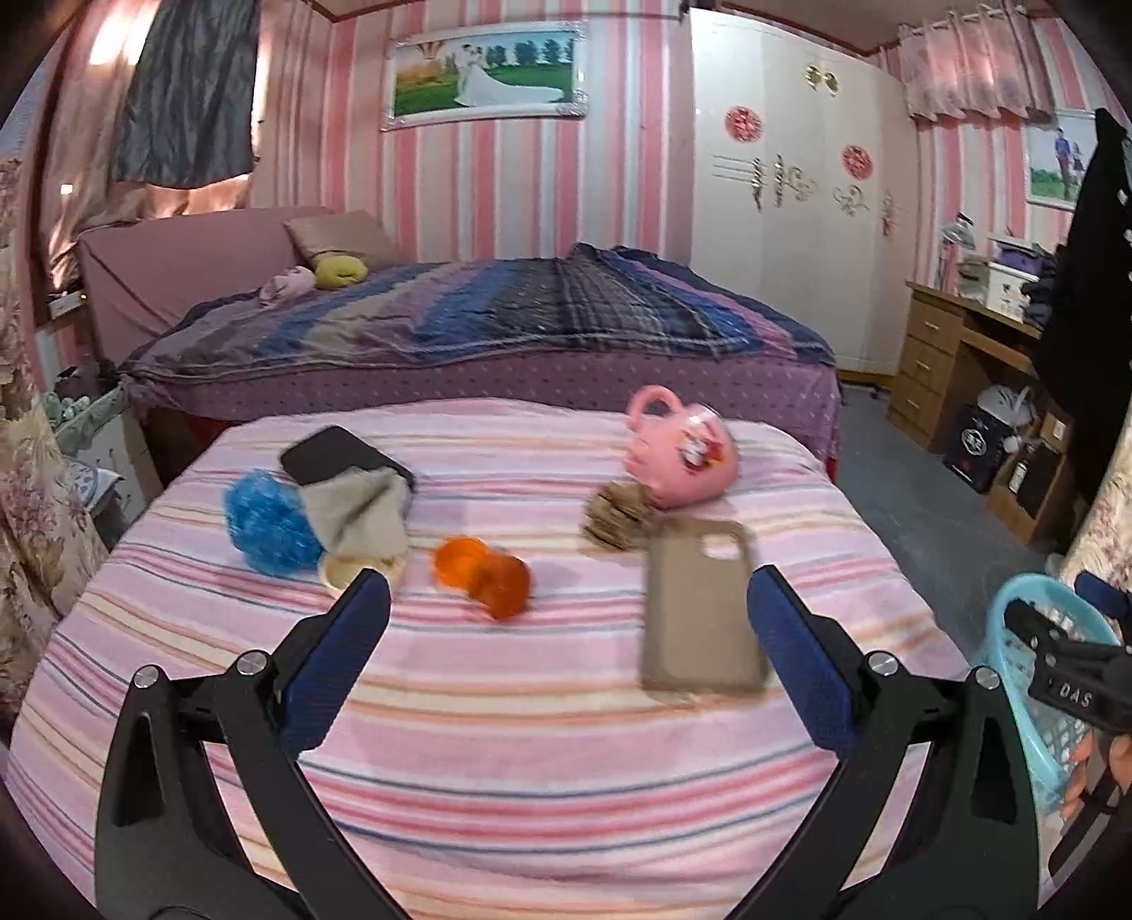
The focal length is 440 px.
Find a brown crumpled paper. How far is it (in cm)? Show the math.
Position in the image: (616, 521)
Edge pixels: (614, 549), (624, 482)
Apparent size = √((624 - 614)² + (549 - 482)²) = 68 px
Physical size ≈ 4.8 cm
Distance = focal length × physical size / apparent size = 440 × 4.8 / 68 = 31.1 cm
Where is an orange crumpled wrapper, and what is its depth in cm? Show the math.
Position in the image: (485, 575)
Edge pixels: (468, 598), (499, 550)
Apparent size = √((499 - 468)² + (598 - 550)²) = 57 px
Physical size ≈ 3.5 cm
Distance = focal length × physical size / apparent size = 440 × 3.5 / 57 = 27.0 cm
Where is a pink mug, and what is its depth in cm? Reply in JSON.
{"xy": [683, 453], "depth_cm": 32.1}
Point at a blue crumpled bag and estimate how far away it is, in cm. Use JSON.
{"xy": [266, 522], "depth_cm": 24.8}
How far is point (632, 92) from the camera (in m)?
2.052
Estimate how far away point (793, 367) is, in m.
0.856
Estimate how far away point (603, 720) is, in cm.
19.2
